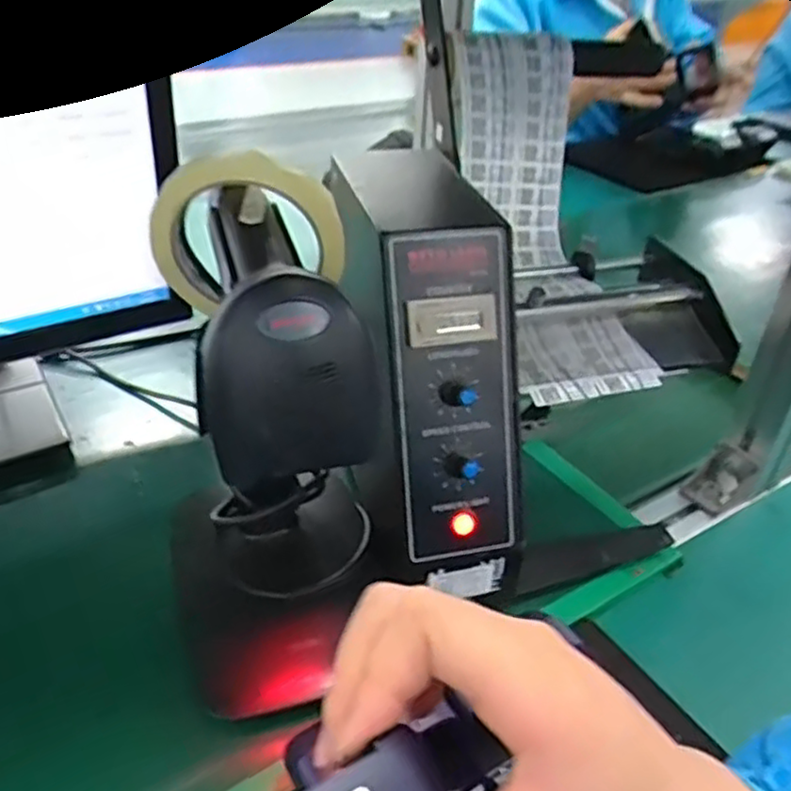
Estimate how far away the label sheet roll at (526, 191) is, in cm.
46.1
